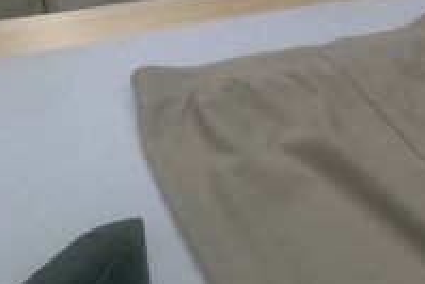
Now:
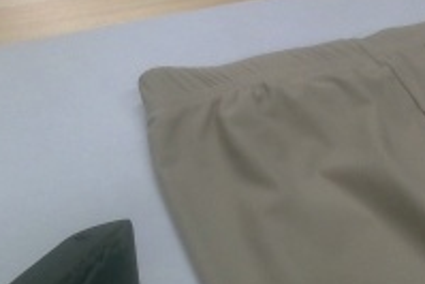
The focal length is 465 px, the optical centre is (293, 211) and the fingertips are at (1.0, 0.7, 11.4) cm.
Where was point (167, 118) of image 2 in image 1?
[153, 104]
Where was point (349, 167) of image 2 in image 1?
[300, 140]
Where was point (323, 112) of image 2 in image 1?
[281, 98]
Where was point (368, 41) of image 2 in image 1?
[326, 47]
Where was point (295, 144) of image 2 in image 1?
[257, 123]
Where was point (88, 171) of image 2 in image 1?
[88, 147]
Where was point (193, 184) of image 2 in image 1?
[173, 153]
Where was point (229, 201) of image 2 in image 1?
[205, 166]
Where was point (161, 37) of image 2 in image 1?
[150, 45]
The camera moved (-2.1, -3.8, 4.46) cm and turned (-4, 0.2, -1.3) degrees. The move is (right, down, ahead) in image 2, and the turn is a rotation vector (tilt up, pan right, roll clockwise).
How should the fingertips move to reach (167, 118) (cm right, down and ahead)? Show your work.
Same point in image 1: (153, 104)
Lens distortion: small
With the camera's turn undone = (153, 104) rotated by (4, -0.2, 1.3) degrees = (151, 66)
Disparity in y = 66 - 118 = -52 px
Pixels from centre = 66 - 211 = -145 px
Depth = (focal length * move down - pixels from centre * move ahead) / disparity = (465 * (-3.8) - (-145) * 4.46) / (-52) = (-1767 - (-646.7)) / (-52) = -1120.3 / (-52) = 21.5 cm
Right of the camera = (x - centre x) * depth / focal length = (167 - 293) * 21.5 / 465 = -5.8 cm
Down from the camera = (y - centre y) * depth / focal length = (118 - 211) * 21.5 / 465 = -4.3 cm
Offset = (right, down, depth) - fingertips = (-5.8, -4.3, 21.5) - (1.0, 0.7, 11.4) = (-6.8, -5.0, 10.1) cm
Between the fingers? no
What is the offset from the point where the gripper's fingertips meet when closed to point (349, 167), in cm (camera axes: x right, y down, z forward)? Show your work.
Same point in image 1: (300, 140)
Lens distortion: small
With the camera's turn undone = (300, 140) rotated by (4, -0.2, 1.3) degrees = (300, 107)
Disparity in y = 107 - 167 = -60 px
Pixels from centre = 107 - 211 = -104 px
Depth = (focal length * move down - pixels from centre * move ahead) / disparity = (465 * (-3.8) - (-104) * 4.46) / (-60) = (-1767 - (-463.84)) / (-60) = -1303.16 / (-60) = 21.7 cm
Right of the camera = (x - centre x) * depth / focal length = (349 - 293) * 21.7 / 465 = 2.6 cm
Down from the camera = (y - centre y) * depth / focal length = (167 - 211) * 21.7 / 465 = -2.1 cm
Offset = (right, down, depth) - fingertips = (2.6, -2.1, 21.7) - (1.0, 0.7, 11.4) = (1.6, -2.8, 10.3) cm
Between the fingers? no
